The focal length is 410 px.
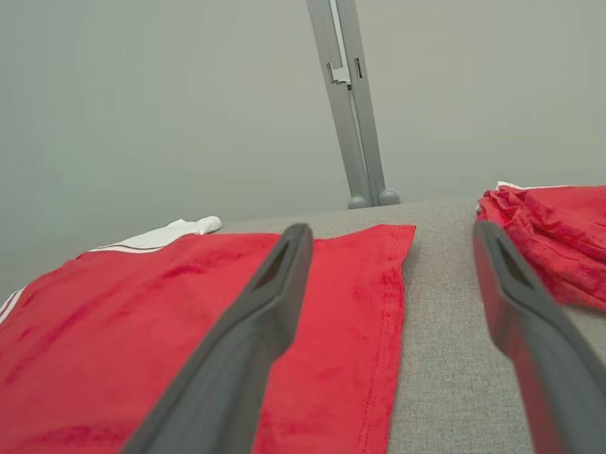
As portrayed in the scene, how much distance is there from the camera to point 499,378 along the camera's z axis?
23.9 centimetres

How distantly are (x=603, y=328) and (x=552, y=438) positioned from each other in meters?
0.253

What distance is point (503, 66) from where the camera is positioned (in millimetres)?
552

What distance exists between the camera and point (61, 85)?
754mm

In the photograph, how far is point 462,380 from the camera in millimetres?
245

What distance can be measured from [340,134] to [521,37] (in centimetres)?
32.5

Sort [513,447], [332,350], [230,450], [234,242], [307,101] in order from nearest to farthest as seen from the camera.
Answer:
[230,450], [513,447], [332,350], [234,242], [307,101]

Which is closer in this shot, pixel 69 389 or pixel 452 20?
pixel 69 389

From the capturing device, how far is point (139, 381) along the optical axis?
30.0 cm

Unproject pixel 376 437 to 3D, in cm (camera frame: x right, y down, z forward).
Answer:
(4.1, 11.7, 22.7)

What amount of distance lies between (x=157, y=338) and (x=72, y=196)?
0.654m

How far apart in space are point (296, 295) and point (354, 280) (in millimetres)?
256

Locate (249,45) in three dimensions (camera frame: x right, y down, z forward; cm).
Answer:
(-8.5, -29.2, 65.8)

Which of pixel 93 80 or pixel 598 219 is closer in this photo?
pixel 598 219

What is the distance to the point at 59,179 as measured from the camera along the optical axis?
86.0 centimetres

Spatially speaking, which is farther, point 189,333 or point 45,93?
point 45,93

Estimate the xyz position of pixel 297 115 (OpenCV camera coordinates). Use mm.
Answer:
(-9, -194, 704)

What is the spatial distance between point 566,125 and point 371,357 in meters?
0.535

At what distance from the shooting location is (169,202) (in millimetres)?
844

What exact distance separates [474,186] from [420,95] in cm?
19.2

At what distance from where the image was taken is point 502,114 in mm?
592

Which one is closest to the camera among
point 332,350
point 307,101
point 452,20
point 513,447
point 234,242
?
point 513,447

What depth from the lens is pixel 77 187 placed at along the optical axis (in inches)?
33.98
